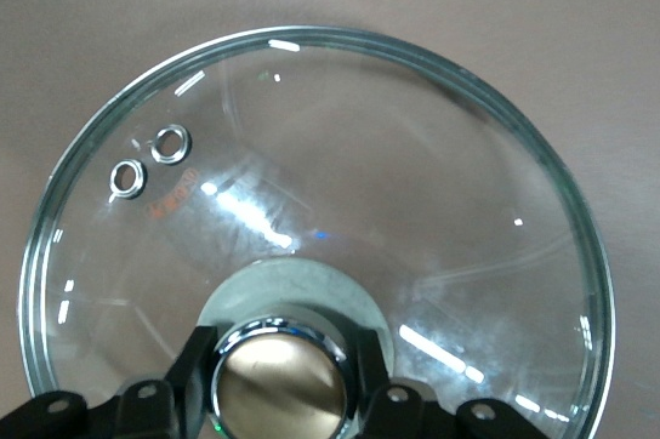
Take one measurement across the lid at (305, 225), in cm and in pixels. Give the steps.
Physical size ≈ 21.7 cm
Edges: (43, 197), (604, 259)
Apparent size = sqrt((604 - 43)^2 + (259 - 197)^2) = 564 px
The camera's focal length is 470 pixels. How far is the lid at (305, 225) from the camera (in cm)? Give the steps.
Distance = focal length * physical size / apparent size = 470 * 21.7 / 564 = 18.1 cm
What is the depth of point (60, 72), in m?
0.243
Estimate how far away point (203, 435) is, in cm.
24.7
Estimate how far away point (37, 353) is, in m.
0.190
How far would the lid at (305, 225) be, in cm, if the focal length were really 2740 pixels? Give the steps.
Distance = focal length * physical size / apparent size = 2740 * 21.7 / 564 = 105.4 cm
